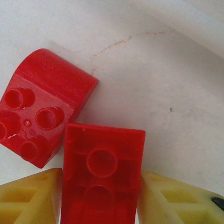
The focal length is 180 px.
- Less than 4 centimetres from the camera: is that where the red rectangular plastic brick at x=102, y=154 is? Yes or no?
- no
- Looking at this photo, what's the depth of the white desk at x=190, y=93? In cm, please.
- approximately 9.1 centimetres
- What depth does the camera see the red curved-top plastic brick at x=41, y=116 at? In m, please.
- approximately 0.077 metres
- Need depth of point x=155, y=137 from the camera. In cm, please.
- approximately 9.5 centimetres
